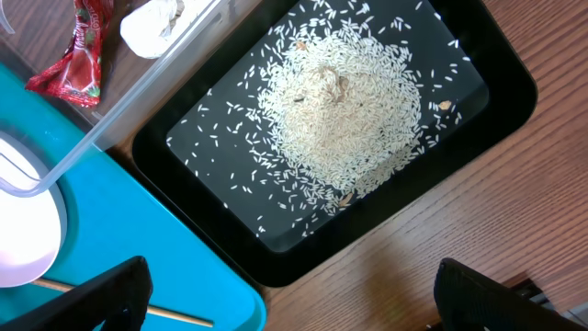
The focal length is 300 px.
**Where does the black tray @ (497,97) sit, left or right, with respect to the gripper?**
right

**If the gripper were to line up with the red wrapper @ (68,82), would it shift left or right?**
left

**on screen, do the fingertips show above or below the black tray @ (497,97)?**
below

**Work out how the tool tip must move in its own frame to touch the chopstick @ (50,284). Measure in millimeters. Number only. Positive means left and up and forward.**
[278, -195, 177]

